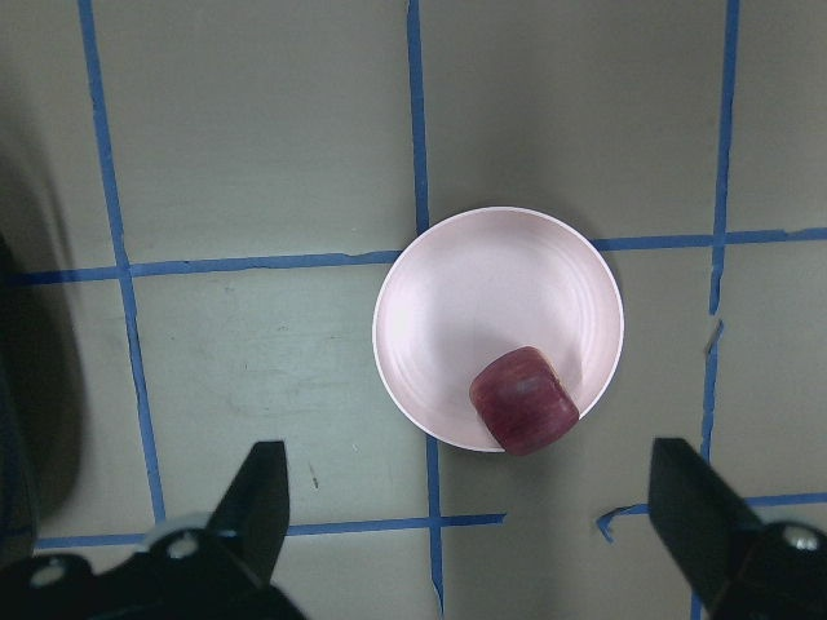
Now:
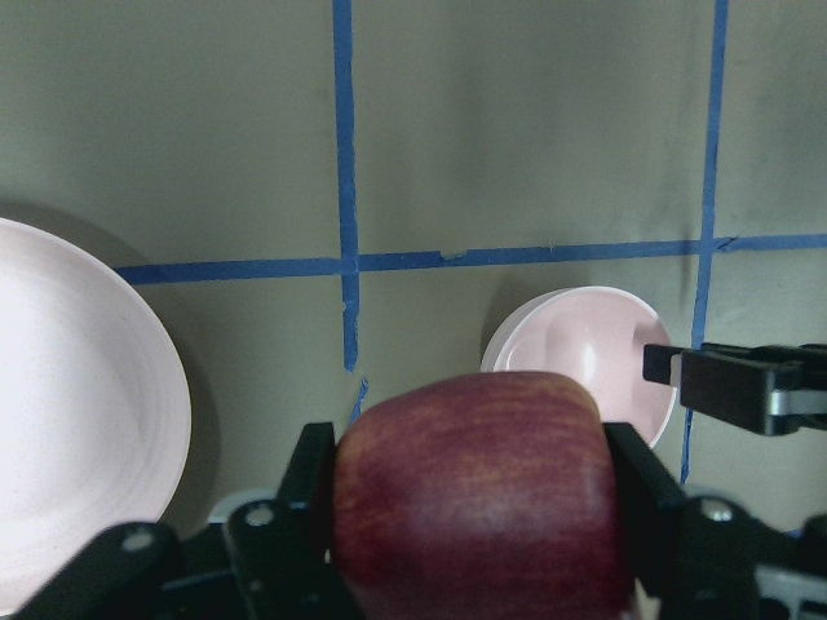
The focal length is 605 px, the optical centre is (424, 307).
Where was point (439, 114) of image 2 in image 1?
[792, 130]
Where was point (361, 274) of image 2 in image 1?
[726, 246]
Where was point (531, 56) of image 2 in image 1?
out of view
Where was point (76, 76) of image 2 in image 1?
[562, 122]
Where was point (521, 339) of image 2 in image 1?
out of view
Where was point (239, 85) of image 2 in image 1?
[658, 120]
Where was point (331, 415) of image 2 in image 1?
[696, 345]
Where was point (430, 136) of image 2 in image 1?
[784, 146]
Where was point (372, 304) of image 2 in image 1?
[732, 267]
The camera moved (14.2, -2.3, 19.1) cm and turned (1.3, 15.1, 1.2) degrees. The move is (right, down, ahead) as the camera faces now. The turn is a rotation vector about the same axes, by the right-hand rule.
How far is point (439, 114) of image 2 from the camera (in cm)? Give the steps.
Same point in image 1: (792, 130)
Lens distortion: small
With the camera's turn undone = (792, 130) rotated by (-1.3, -15.1, -1.2) degrees = (595, 158)
Disparity in x = 595 − 439 = 156 px
Pixels from centre = 595 − 424 = 171 px
Depth = (focal length × move right − pixels from centre × move ahead) / disparity = (605 × 14.2 − 171 × 19.1) / 156 = (8591 − 3266.1) / 156 = 5324.9 / 156 = 34.1 cm
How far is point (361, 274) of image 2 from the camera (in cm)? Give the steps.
Same point in image 1: (726, 246)
Lens distortion: small
With the camera's turn undone = (726, 246) rotated by (-1.3, -15.1, -1.2) degrees = (545, 260)
Disparity in x = 545 − 361 = 184 px
Pixels from centre = 545 − 424 = 121 px
Depth = (focal length × move right − pixels from centre × move ahead) / disparity = (605 × 14.2 − 121 × 19.1) / 184 = (8591 − 2311.1) / 184 = 6279.9 / 184 = 34.1 cm
